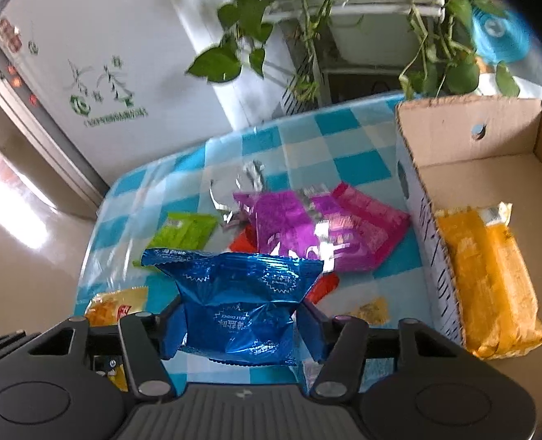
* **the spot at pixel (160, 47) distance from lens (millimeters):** 344
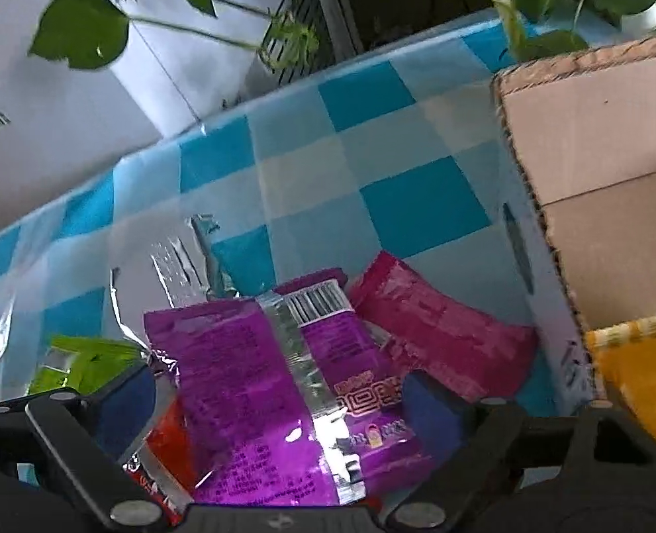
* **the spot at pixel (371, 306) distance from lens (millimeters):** 217
